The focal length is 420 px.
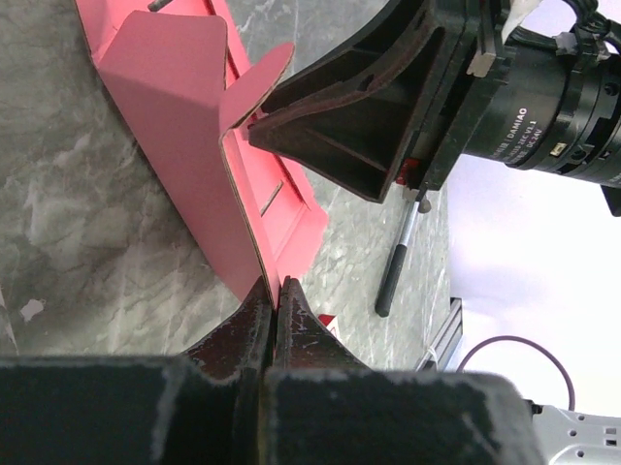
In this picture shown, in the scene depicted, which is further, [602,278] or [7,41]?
[602,278]

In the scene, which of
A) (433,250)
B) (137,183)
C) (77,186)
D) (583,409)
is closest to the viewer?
(77,186)

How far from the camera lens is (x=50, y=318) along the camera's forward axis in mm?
154

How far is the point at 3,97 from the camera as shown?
13.8cm

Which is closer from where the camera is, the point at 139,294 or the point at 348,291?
the point at 139,294

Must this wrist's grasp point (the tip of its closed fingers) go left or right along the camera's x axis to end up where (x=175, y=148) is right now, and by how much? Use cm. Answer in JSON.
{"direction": "left", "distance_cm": 4.4}

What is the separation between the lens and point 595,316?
0.637 metres

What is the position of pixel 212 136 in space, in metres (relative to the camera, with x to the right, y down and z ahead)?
(-0.036, -0.035, 0.153)

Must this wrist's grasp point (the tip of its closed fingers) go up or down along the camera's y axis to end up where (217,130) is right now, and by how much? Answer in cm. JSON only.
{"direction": "up", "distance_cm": 5.5}

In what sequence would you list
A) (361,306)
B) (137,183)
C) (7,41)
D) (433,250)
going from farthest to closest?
(433,250) > (361,306) > (137,183) > (7,41)

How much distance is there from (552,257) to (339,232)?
1.506ft

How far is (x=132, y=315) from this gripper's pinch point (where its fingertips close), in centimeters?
8.0

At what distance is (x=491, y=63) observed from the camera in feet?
0.473

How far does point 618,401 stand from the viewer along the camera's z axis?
0.652 meters

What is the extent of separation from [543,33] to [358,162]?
20.29 inches

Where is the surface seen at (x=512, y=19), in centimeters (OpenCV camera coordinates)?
(7.3, -7.7, 15.2)

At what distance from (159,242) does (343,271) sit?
0.190 meters

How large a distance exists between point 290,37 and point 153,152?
0.495 feet

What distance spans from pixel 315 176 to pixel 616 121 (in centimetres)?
18.5

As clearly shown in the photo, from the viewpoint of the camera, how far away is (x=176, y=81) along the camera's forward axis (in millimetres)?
150

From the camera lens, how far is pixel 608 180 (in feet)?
0.633

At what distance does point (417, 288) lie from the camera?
533mm

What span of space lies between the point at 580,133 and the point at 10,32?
22.2 centimetres

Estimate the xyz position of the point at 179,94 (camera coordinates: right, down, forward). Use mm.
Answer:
(-47, -50, 149)

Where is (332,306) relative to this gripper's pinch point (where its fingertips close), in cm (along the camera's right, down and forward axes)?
(2.8, 4.2, 19.3)

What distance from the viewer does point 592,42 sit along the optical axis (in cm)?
17.1

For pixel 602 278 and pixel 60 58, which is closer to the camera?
pixel 60 58
